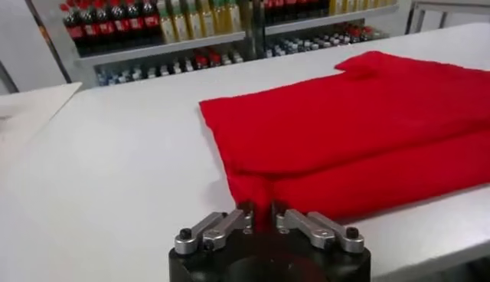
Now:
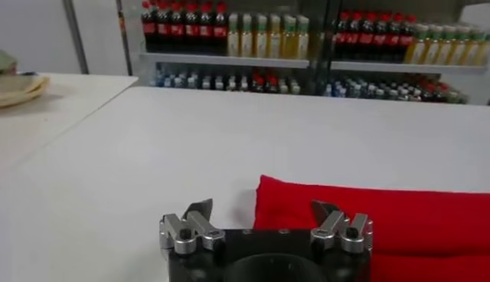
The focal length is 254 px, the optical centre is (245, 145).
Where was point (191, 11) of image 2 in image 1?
[116, 5]
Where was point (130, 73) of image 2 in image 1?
[69, 82]
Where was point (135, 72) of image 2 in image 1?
[74, 80]
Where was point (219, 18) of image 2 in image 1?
[147, 7]
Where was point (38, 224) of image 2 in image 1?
[38, 214]
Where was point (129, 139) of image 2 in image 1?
[92, 135]
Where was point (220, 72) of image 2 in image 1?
[163, 61]
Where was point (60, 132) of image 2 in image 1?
[24, 145]
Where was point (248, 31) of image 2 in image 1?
[179, 14]
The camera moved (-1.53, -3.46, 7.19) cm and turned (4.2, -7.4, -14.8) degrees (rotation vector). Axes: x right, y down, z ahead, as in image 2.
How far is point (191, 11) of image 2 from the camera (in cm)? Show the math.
In image 1: (116, 5)
Lens distortion: small
Without the rotation = (116, 5) rotated by (-4.2, 7.4, 14.8) degrees = (192, 12)
Shift in x = 192 - 191 = 1 px, too small to triangulate
Depth by eye ≈ 124.6 cm
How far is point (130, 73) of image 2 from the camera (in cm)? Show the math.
In image 1: (69, 82)
Lens distortion: small
Without the rotation = (69, 82) rotated by (-4.2, 7.4, 14.8) degrees = (133, 70)
Shift in x = 133 - 130 = 3 px, too small to triangulate
Depth by eye ≈ 124.7 cm
